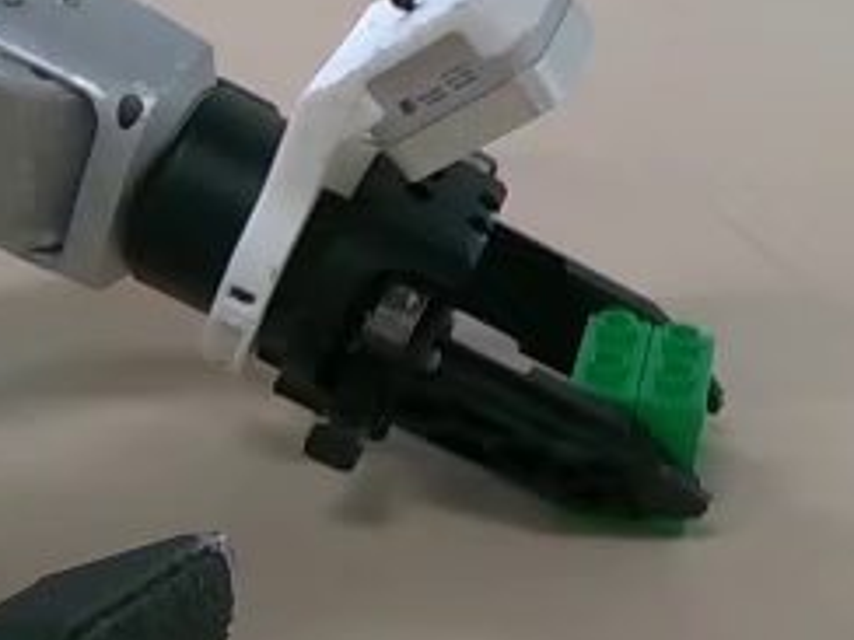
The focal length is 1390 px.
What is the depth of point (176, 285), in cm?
29.5
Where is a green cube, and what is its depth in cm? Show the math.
Position in the image: (652, 368)
Opposite edges: (572, 371), (708, 403)
Apparent size = √((708 - 572)² + (403 - 371)²) = 140 px
Actual size ≈ 3.1 cm
Distance from the camera = focal length · actual size / apparent size = 1390 · 3.1 / 140 = 30.8 cm
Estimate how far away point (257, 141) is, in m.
0.29
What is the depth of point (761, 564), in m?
0.31
